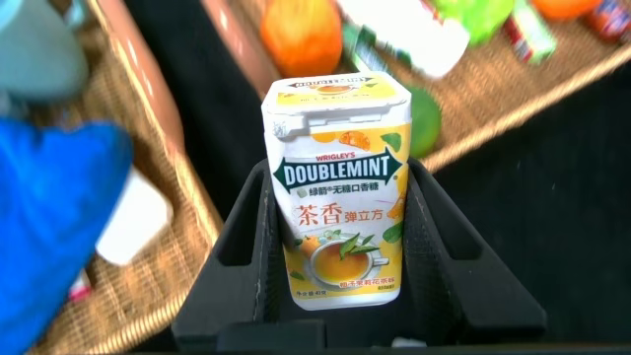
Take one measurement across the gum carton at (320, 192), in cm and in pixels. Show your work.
Actual span ≈ 4.1 cm
Endpoints: (274, 196), (406, 186)
Apparent span = √((406 − 274)² + (196 − 186)²) = 132 px
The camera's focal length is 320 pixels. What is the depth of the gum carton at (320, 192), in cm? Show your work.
Depth = focal length × actual span ÷ apparent span = 320 × 4.1 ÷ 132 = 9.9 cm
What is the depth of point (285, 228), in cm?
10.3
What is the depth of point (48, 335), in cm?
23.3
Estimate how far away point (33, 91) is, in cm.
25.6
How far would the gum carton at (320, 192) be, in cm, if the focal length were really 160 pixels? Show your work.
Depth = focal length × actual span ÷ apparent span = 160 × 4.1 ÷ 132 = 5.0 cm
